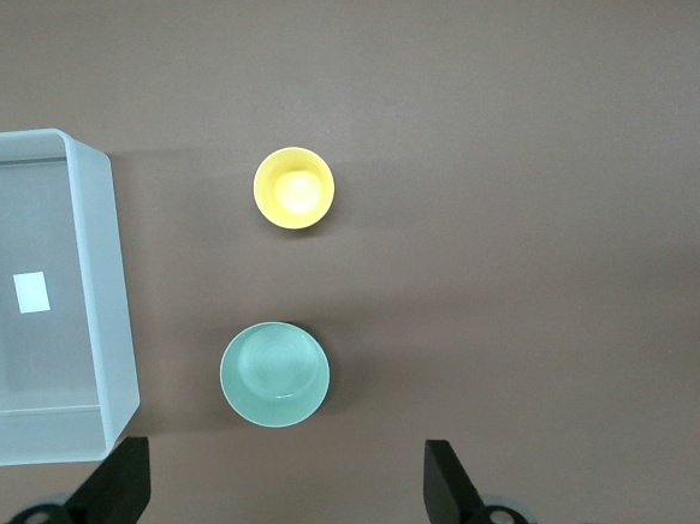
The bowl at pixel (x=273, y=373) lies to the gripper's left.
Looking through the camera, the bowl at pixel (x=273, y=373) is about 0.56 m away.
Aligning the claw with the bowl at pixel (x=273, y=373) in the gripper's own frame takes 0.04 m left and 0.09 m down.
